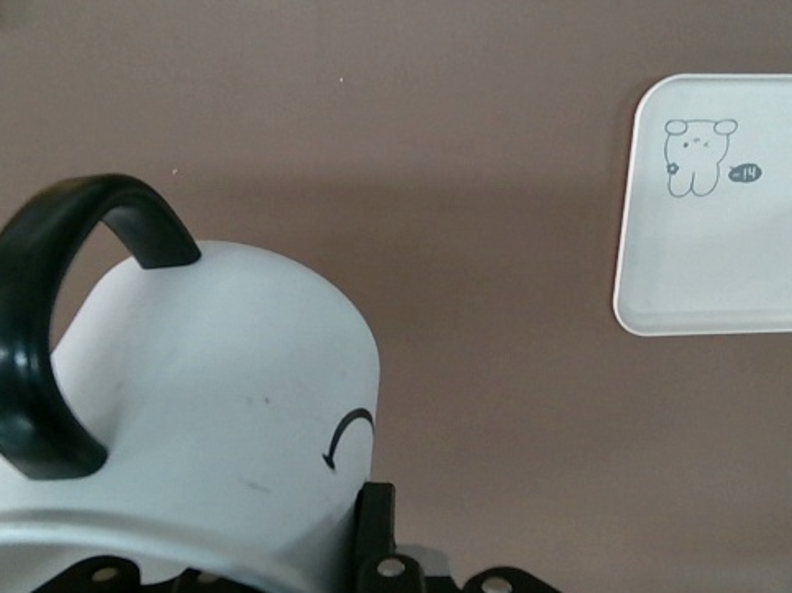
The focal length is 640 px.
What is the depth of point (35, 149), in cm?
47.5
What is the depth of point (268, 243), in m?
0.512
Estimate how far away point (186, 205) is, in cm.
49.7
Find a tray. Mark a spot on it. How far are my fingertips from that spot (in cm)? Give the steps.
Where the fingertips would meet: pixel (351, 520), depth ≈ 16.4 cm
Tray: pixel (755, 167), depth ≈ 51.6 cm
Forward = object depth − fingertip depth = 51.6 − 16.4 = 35.2 cm
Right of the fingertips ≈ 30.8 cm
Down from the fingertips ≈ -15.4 cm
Straight-line distance = √(forward² + right² + down²) = √(35.2² + 30.8² + (-15.4)²) = 49.2 cm
